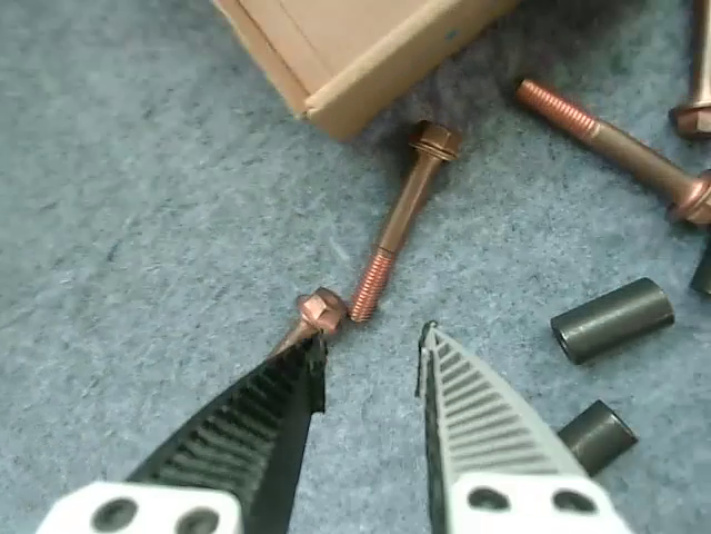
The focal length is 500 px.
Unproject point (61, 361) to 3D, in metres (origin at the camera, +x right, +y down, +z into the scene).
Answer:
(-0.127, 0.040, 0.217)

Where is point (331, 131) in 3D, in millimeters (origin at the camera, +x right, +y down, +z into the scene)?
(-8, -42, 158)

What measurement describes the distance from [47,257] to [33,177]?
0.033 m

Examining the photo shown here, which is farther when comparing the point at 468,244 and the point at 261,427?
the point at 468,244

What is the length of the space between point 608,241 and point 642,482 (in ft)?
0.299

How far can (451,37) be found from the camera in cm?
15.3

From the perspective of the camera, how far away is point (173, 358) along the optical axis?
0.208 m

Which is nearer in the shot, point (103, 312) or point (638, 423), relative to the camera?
point (638, 423)

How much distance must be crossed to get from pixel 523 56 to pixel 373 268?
8.9cm

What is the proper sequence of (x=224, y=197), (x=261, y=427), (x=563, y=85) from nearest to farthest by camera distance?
(x=261, y=427) → (x=563, y=85) → (x=224, y=197)

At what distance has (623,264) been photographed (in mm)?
176

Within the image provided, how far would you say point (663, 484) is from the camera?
186 mm

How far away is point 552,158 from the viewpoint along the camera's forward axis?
17.6 centimetres

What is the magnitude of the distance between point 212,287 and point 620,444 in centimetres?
15.9

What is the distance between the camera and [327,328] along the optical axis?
0.595ft

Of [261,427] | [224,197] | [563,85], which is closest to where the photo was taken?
[261,427]

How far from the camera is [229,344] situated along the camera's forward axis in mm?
204

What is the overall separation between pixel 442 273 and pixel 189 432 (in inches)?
4.60

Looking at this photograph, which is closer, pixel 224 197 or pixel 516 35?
pixel 516 35

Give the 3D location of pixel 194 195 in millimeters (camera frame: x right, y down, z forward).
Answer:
(-63, -28, 198)

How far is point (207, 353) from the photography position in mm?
206

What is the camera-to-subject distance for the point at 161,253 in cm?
20.3

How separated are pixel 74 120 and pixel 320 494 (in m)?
0.181
